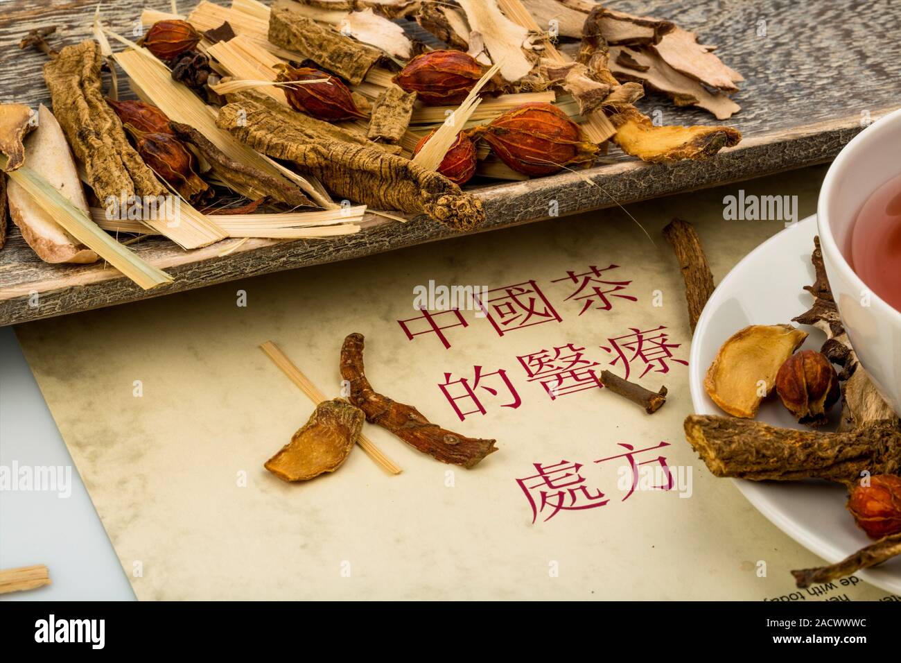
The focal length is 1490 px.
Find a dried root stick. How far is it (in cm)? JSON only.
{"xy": [405, 415], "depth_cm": 34.4}
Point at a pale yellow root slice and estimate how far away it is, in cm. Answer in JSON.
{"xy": [63, 180], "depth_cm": 36.3}
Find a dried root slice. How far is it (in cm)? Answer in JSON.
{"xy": [356, 168], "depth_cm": 35.2}
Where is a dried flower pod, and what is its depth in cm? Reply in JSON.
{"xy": [537, 140], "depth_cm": 35.8}
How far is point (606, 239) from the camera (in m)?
0.396
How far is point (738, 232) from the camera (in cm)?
39.7
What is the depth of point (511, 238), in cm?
39.6
